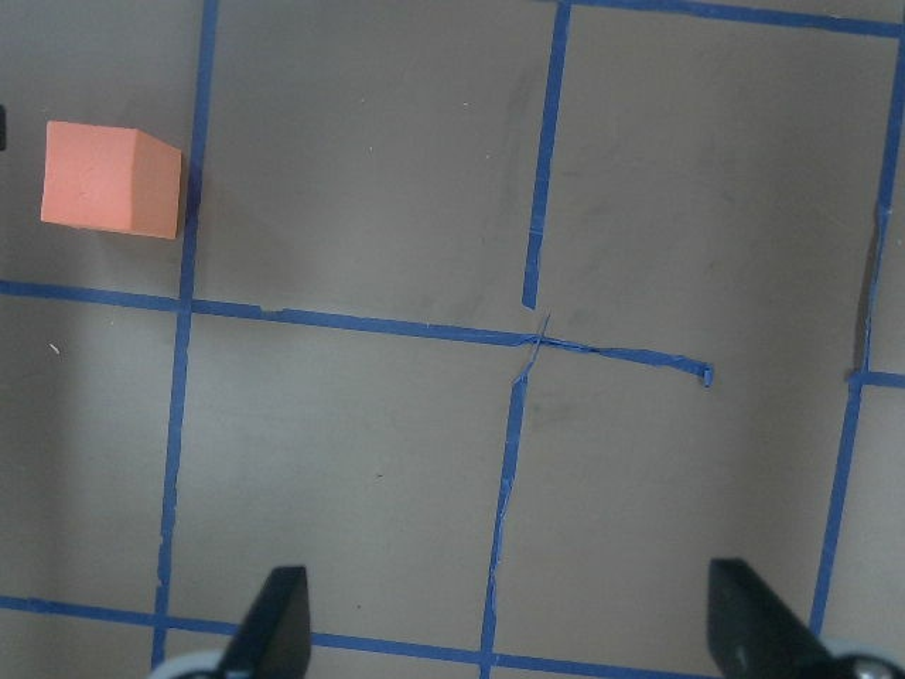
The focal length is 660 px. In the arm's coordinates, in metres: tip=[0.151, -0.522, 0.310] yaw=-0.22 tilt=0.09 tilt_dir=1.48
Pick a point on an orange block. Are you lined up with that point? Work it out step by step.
Orange block: pixel (111, 177)
Going straight down, the gripper lands at: (481, 414)
Error right in the image: about -0.226 m
Error up in the image: about 0.158 m
Image right, in the arm's axes = (cos(yaw), sin(yaw)) = (cos(-0.22), sin(-0.22)) = (0.976, -0.218)
Image up, in the arm's axes = (-sin(yaw), cos(yaw)) = (0.218, 0.976)
Move = error right * image right + error up * image up = -0.226 * (0.976, -0.218) + 0.158 * (0.218, 0.976) = (-0.186, 0.203) m
New position = tip + move = (0.151, -0.522) + (-0.186, 0.203) = (-0.035, -0.319) m
Length of the move = sqrt((-0.186)^2 + 0.203^2) = 0.275 m
Lined up (within 0.02 m)? 0.275 >= 0.02, so no
